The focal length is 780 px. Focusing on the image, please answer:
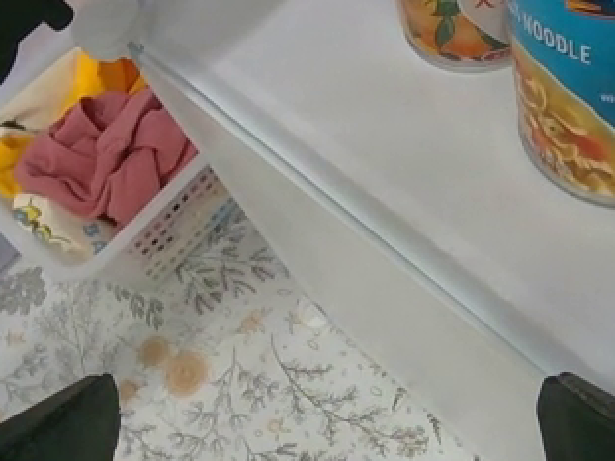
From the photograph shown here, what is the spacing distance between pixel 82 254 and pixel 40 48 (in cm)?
24.8

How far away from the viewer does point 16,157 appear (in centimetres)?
66.9

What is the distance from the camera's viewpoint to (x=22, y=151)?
66.9 centimetres

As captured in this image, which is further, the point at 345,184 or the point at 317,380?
the point at 317,380

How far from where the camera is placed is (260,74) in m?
0.328

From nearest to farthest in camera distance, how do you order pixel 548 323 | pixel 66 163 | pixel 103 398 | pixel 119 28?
pixel 103 398 → pixel 548 323 → pixel 119 28 → pixel 66 163

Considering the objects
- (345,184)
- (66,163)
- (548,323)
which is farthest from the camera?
(66,163)

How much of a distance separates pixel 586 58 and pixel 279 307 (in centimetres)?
45.7

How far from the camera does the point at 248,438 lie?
0.581 meters

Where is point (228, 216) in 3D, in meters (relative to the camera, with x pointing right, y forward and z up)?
(-0.070, 0.695, 0.011)

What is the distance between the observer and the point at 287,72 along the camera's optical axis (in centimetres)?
32.4

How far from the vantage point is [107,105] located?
651 mm

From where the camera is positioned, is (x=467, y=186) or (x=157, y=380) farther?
(x=157, y=380)

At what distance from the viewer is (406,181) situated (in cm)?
27.7

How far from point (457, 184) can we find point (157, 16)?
0.561 ft

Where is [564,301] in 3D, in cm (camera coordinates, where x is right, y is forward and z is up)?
(7.8, 23.2, -2.2)

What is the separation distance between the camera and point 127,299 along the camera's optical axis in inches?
27.37

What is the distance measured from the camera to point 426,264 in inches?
10.01

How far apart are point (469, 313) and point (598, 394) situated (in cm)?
11.6

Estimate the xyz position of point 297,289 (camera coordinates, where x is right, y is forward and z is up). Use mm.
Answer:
(-8, 639, -50)

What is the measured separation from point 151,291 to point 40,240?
0.354 feet

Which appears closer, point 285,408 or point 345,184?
point 345,184

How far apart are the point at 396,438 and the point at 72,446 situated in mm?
446
